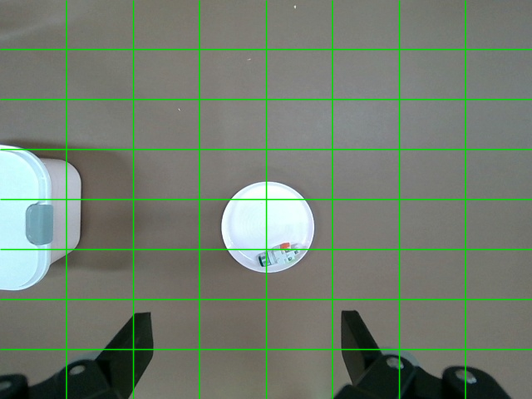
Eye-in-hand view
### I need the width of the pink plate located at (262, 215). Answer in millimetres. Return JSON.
{"estimate_mm": 186}

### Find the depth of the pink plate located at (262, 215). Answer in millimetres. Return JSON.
{"estimate_mm": 652}

